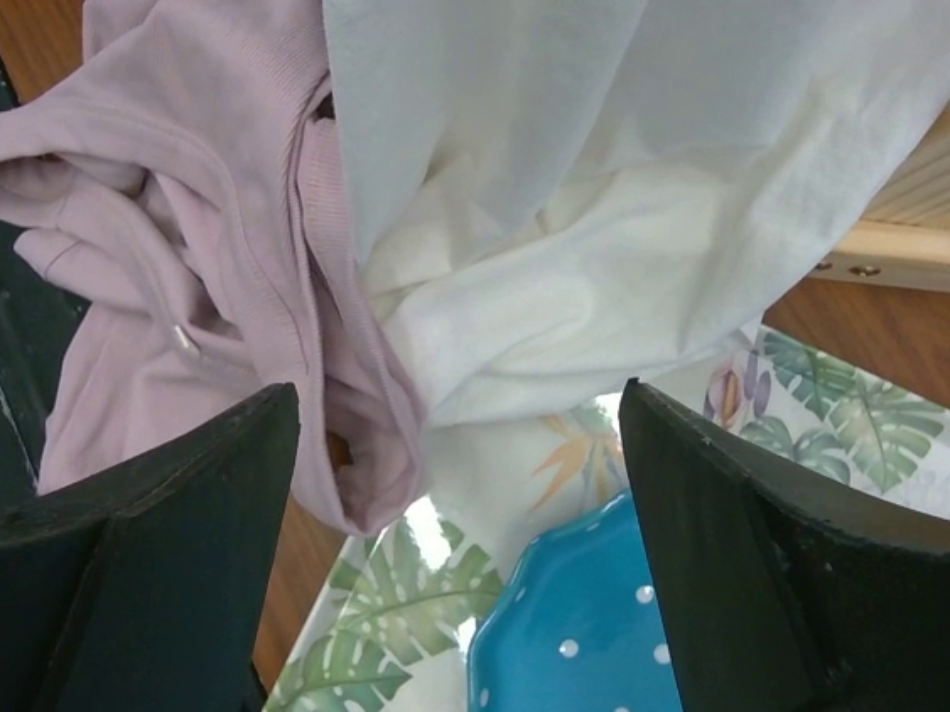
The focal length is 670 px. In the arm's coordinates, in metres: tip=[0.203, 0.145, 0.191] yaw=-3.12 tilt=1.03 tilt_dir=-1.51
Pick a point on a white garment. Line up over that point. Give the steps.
White garment: pixel (621, 113)
Going straight down, the gripper lands at: (480, 407)
Gap right in the picture ≈ 0.051 m
Gap up in the picture ≈ 0.098 m
Picture right, in the arm's axes = (cos(yaw), sin(yaw)) = (cos(-3.12), sin(-3.12)) = (-1.000, -0.022)
Picture up, in the arm's axes = (-sin(yaw), cos(yaw)) = (0.022, -1.000)
Move = gap right × picture right + gap up × picture up = 0.051 × (-1.000, -0.022) + 0.098 × (0.022, -1.000) = (-0.049, -0.099) m
Goal = tip + move = (0.203, 0.145) + (-0.049, -0.099) = (0.154, 0.046) m
Length of the move = √((-0.049)² + (-0.099)²) = 0.110 m
Lined up before moving (within 0.02 m)? 0.110 ≥ 0.02, so no
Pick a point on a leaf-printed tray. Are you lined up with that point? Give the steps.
Leaf-printed tray: pixel (404, 603)
Going straight down, the gripper lands at: (480, 407)
Gap right in the picture ≈ -0.037 m
Gap up in the picture ≈ -0.092 m
Picture right, in the arm's axes = (cos(yaw), sin(yaw)) = (cos(-3.12), sin(-3.12)) = (-1.000, -0.022)
Picture up, in the arm's axes = (-sin(yaw), cos(yaw)) = (0.022, -1.000)
Move = gap right × picture right + gap up × picture up = -0.037 × (-1.000, -0.022) + (-0.092) × (0.022, -1.000) = (0.035, 0.093) m
Goal = tip + move = (0.203, 0.145) + (0.035, 0.093) = (0.238, 0.238) m
Length of the move = √(0.035² + 0.093²) = 0.099 m
Lined up (within 0.02 m)? 0.099 ≥ 0.02, so no
